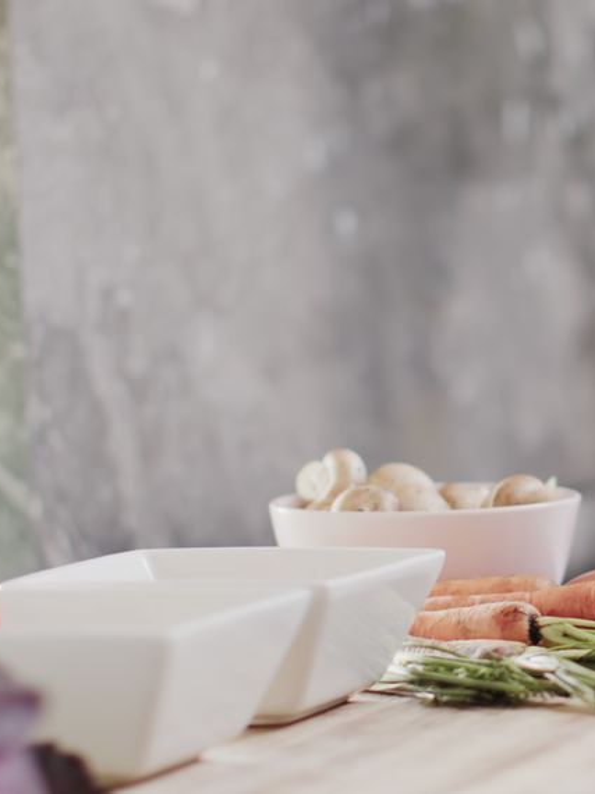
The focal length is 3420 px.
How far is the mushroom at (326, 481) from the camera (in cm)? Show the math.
Edge pixels: (297, 497), (360, 455)
Real size ~ 4.4 cm
Size in pixels = sqrt((360 - 297)**2 + (497 - 455)**2) = 76 px
Distance from the camera = focal length * real size / size in pixels = 3420 * 4.4 / 76 = 198.0 cm
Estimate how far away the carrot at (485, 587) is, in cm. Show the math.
Edge pixels: (431, 591), (556, 584)
Real size ~ 6.7 cm
Size in pixels = sqrt((556 - 431)**2 + (591 - 584)**2) = 125 px
Distance from the camera = focal length * real size / size in pixels = 3420 * 6.7 / 125 = 183.3 cm
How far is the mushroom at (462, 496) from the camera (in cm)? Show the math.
Edge pixels: (439, 491), (491, 491)
Real size ~ 3.1 cm
Size in pixels = 491 - 439 = 52 px
Distance from the camera = focal length * real size / size in pixels = 3420 * 3.1 / 52 = 203.9 cm
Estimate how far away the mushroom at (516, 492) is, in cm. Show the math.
Edge pixels: (486, 497), (559, 489)
Real size ~ 4.3 cm
Size in pixels = sqrt((559 - 486)**2 + (497 - 489)**2) = 73 px
Distance from the camera = focal length * real size / size in pixels = 3420 * 4.3 / 73 = 201.5 cm
